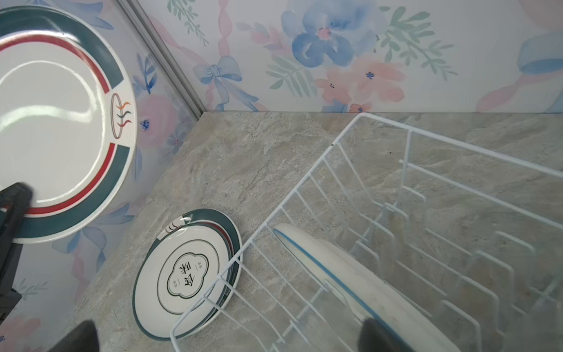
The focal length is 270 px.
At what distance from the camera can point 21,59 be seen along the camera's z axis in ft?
0.650

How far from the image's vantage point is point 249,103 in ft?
2.161

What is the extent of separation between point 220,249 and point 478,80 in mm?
433

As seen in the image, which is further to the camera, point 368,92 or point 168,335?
point 368,92

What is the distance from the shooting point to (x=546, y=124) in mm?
414

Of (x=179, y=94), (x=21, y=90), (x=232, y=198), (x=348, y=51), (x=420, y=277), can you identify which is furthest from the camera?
(x=179, y=94)

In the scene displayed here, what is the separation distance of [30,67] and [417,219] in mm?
450

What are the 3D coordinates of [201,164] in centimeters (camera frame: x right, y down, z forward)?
(-18.5, -2.5, 60.1)

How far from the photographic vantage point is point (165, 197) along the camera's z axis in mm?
574

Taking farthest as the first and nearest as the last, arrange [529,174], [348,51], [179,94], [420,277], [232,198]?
1. [179,94]
2. [232,198]
3. [348,51]
4. [529,174]
5. [420,277]

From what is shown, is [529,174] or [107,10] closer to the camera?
[529,174]

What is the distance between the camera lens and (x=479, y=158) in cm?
41.4

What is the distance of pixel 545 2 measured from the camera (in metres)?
0.355

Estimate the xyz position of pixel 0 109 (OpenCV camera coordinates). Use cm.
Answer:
(-24.6, -5.5, 19.8)

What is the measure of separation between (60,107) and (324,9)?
0.382 metres

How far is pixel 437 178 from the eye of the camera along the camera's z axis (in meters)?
0.413

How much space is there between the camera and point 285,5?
44.8cm

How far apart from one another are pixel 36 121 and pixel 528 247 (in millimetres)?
495

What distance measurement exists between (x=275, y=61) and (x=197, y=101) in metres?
0.285

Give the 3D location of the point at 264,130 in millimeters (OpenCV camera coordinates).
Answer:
(-43, -91, 593)

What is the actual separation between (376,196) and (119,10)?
0.610 metres

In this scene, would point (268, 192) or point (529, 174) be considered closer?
point (529, 174)

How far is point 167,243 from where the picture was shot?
46.8 cm
